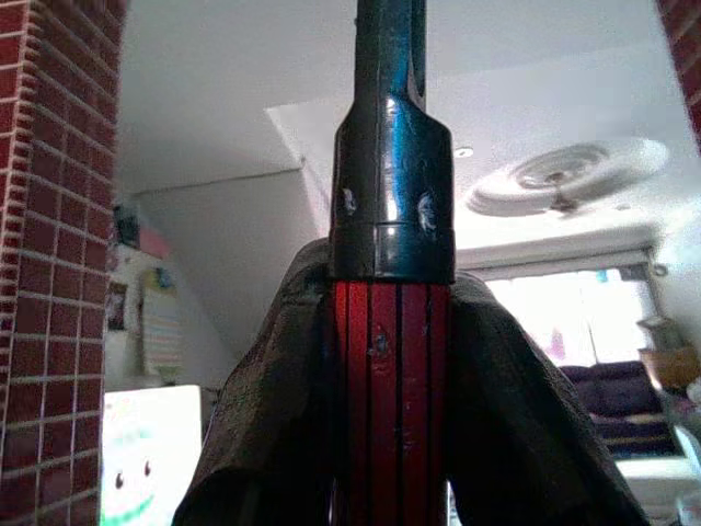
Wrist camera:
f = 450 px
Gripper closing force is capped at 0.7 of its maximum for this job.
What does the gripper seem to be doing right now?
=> It seems to be holding a long tool with a red and black grip upright.
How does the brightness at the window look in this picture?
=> The window is overexposed and looks washed out to white.
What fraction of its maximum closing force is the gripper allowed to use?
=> It may use up to 0.7 of its maximum closing force.
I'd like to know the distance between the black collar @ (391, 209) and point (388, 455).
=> Somewhere around 3.7 centimetres.
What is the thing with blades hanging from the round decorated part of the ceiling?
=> It is a ceiling fan.
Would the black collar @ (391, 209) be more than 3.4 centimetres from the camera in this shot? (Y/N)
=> Y
